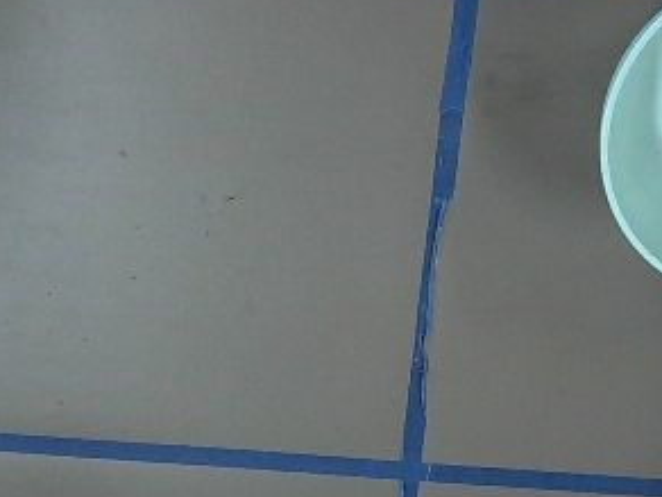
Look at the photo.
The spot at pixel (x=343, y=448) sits 51.1 cm from the camera.
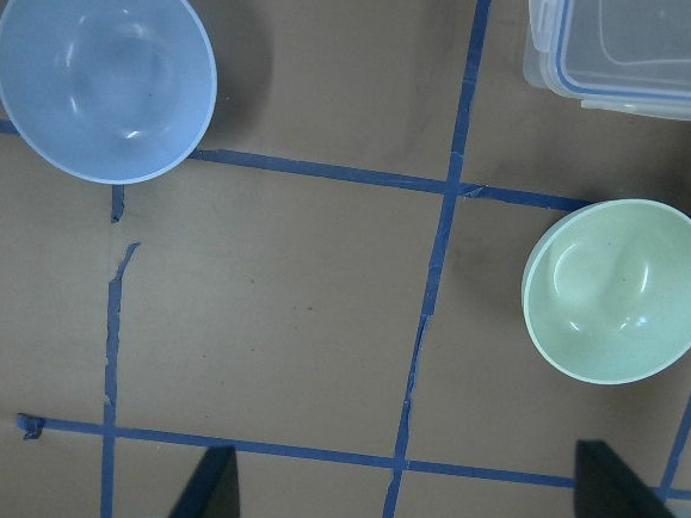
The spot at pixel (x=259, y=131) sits 40.9 cm from the camera.
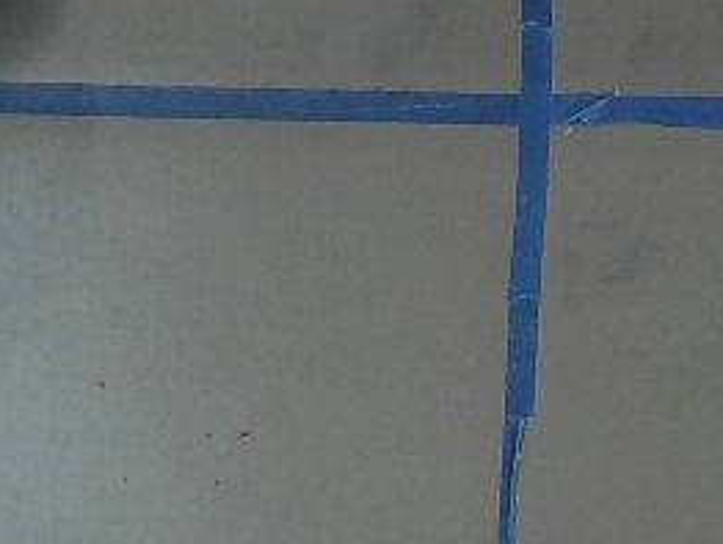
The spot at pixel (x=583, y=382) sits 42.9 cm from the camera.
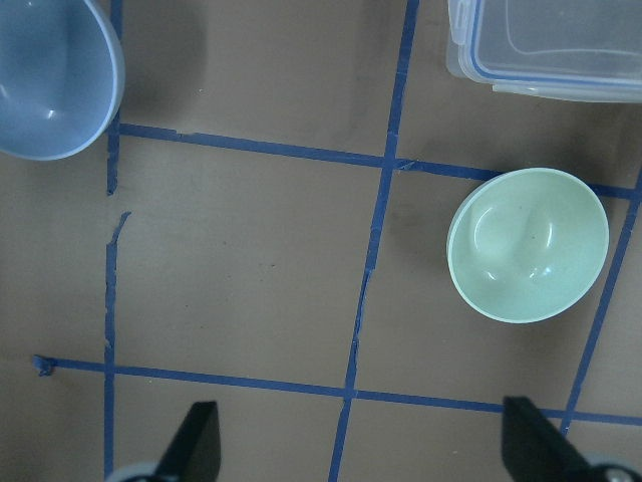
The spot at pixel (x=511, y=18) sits 32.2 cm from the camera.
